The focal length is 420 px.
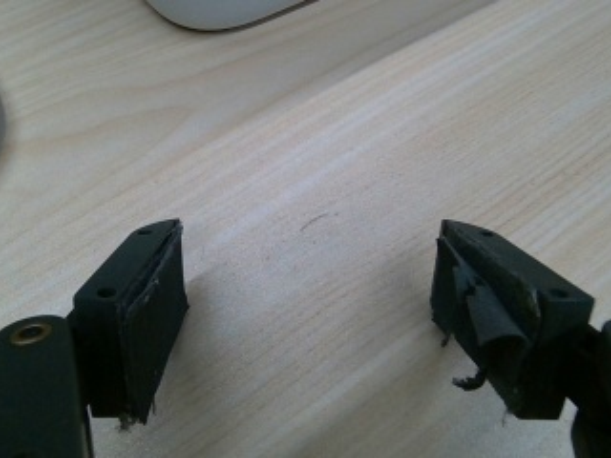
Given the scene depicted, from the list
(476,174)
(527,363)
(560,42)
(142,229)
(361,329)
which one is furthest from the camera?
(560,42)

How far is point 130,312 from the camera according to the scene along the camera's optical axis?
0.207ft

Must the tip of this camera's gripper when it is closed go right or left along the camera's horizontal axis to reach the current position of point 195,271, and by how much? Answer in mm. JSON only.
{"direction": "left", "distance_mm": 30}

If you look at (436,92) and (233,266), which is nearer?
(233,266)

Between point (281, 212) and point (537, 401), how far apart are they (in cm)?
7.6

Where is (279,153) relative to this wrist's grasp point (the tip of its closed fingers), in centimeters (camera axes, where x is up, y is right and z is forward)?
(3.1, -0.9, 1.6)

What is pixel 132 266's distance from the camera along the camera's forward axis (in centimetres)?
7.1

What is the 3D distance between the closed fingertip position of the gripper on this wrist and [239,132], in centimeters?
4.9

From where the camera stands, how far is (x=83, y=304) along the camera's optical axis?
0.060 m

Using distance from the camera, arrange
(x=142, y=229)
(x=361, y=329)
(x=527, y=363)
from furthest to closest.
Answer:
1. (x=361, y=329)
2. (x=142, y=229)
3. (x=527, y=363)

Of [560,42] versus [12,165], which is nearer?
[12,165]

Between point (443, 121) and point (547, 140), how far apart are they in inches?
1.30

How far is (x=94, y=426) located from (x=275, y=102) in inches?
4.26

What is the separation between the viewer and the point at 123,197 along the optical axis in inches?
4.68

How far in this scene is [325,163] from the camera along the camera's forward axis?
0.424 ft

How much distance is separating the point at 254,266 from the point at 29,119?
94mm

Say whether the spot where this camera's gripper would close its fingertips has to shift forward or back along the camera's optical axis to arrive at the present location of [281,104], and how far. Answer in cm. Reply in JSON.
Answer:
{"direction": "forward", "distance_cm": 2.7}

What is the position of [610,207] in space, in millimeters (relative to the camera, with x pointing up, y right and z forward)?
(6, 89, 127)

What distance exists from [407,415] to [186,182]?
0.086m

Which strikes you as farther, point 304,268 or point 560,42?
point 560,42

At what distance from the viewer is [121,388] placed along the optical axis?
0.061m

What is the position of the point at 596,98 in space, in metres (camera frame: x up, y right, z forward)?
(0.045, 0.101, 0.151)

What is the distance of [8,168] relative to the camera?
0.399ft

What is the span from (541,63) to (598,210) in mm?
64

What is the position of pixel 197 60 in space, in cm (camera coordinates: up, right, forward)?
(6.2, -4.0, 15.0)

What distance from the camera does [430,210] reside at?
0.123 m

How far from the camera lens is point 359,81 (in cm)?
14.8
